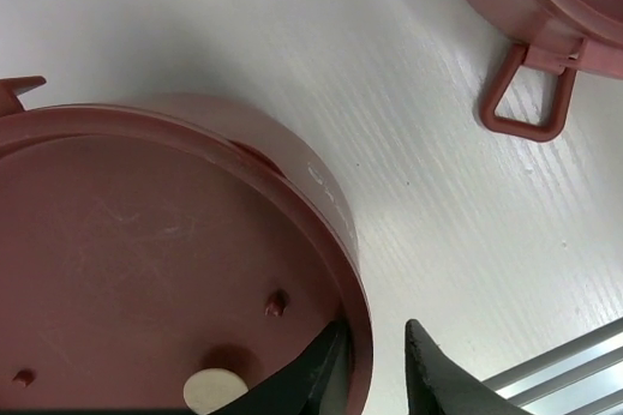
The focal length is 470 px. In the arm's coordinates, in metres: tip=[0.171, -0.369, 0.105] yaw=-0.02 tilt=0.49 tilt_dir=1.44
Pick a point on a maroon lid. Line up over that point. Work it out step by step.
Maroon lid: pixel (145, 251)
Going straight down, the gripper lands at: (372, 330)
Error right in the picture: about -0.067 m
Error up in the picture: about 0.029 m
Picture right, in the arm's axes = (cos(yaw), sin(yaw)) = (cos(-0.02), sin(-0.02)) = (1.000, -0.020)
Picture up, in the arm's axes = (-sin(yaw), cos(yaw)) = (0.020, 1.000)
Move = error right * picture right + error up * picture up = -0.067 * (1.000, -0.020) + 0.029 * (0.020, 1.000) = (-0.066, 0.030) m
Goal = tip + move = (0.171, -0.369) + (-0.066, 0.030) = (0.105, -0.339) m
Length of the move = sqrt((-0.066)^2 + 0.030^2) = 0.072 m
Lined up already (within 0.02 m)? 0.072 >= 0.02, so no
